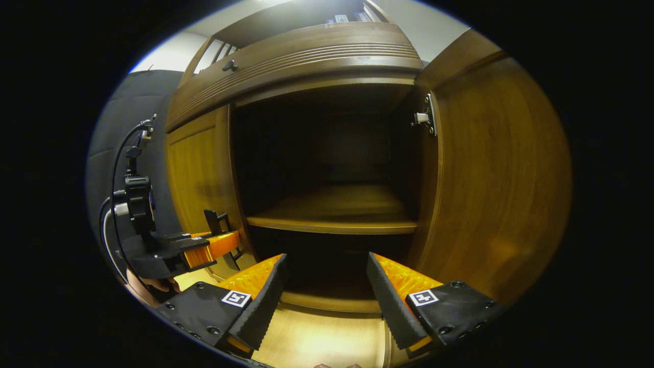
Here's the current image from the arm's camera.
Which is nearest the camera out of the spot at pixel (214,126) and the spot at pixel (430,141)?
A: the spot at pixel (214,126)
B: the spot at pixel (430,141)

B

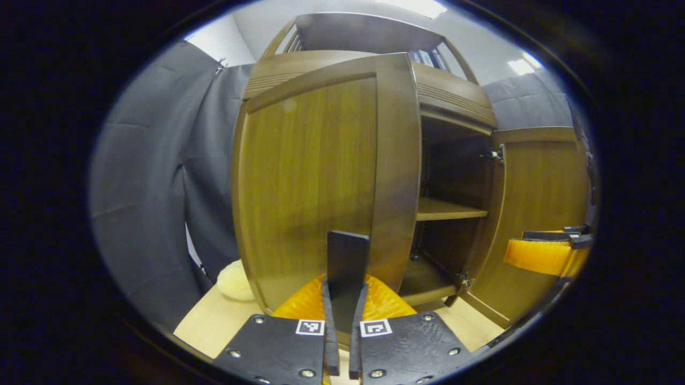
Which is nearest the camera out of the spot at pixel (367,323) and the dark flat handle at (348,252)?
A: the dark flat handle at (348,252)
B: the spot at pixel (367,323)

B

